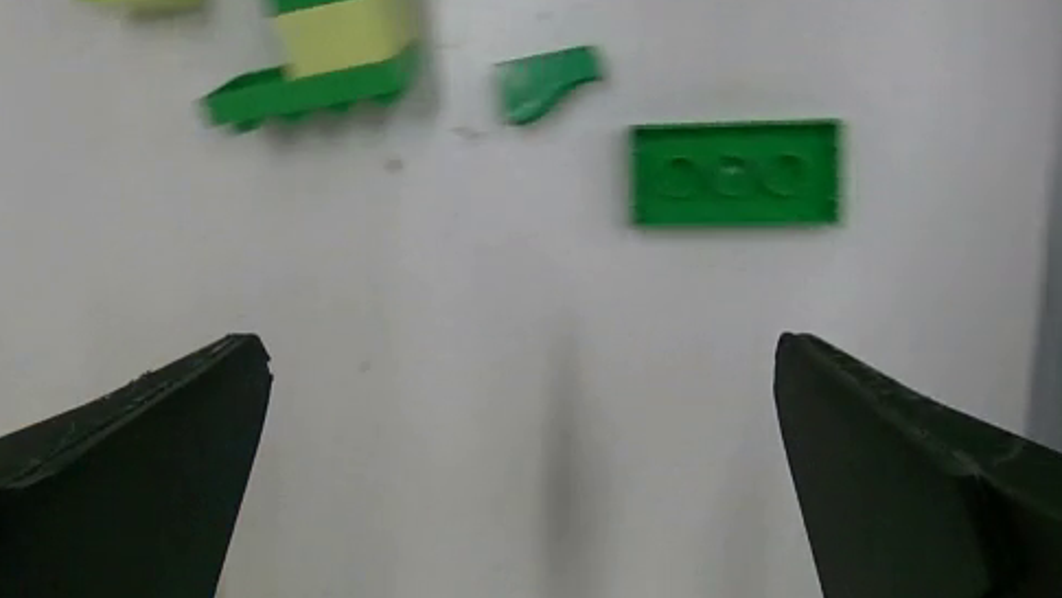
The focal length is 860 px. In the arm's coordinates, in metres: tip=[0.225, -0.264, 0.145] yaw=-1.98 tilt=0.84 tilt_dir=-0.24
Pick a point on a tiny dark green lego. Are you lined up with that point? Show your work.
Tiny dark green lego: at (699, 171)
Where the gripper would land if lowered vertically: (605, 280)
Offset right in the picture ~ 0.031 m
Offset up in the picture ~ 0.035 m
Picture right, in the arm's axes = (cos(yaw), sin(yaw)) = (cos(-1.98), sin(-1.98)) = (-0.398, -0.917)
Picture up, in the arm's axes = (-sin(yaw), cos(yaw)) = (0.917, -0.398)
Move = offset right * picture right + offset up * picture up = 0.031 * (-0.398, -0.917) + 0.035 * (0.917, -0.398) = (0.020, -0.042) m
Target = tip + move = (0.225, -0.264) + (0.020, -0.042) = (0.245, -0.306) m
Length of the move = sqrt(0.020**2 + (-0.042)**2) = 0.047 m
Lined up (within 0.02 m)? 0.047 >= 0.02, so no
